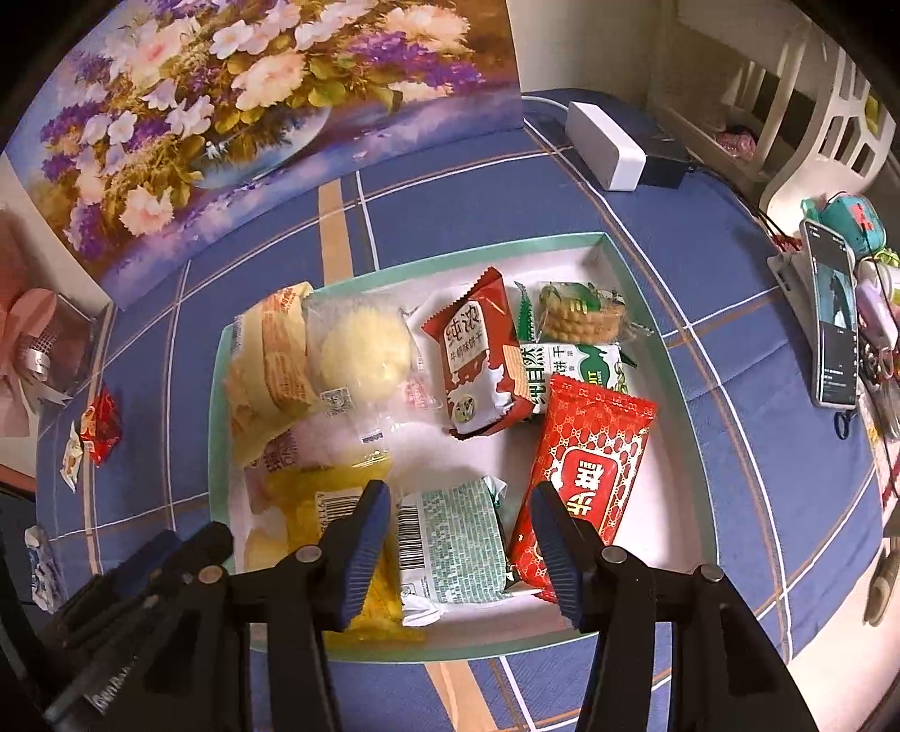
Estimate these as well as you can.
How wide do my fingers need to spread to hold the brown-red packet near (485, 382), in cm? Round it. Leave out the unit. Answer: 4
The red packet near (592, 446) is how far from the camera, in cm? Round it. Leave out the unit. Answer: 16
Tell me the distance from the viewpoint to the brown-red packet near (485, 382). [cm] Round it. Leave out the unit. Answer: 17
